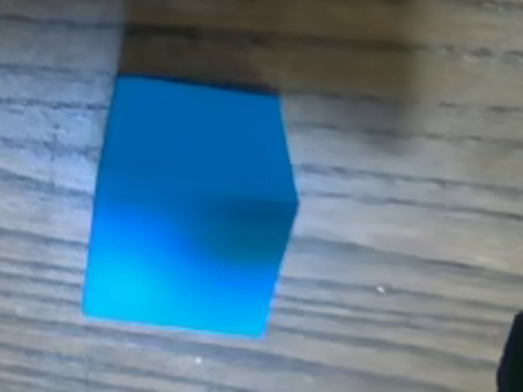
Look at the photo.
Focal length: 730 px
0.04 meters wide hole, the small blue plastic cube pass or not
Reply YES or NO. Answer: YES
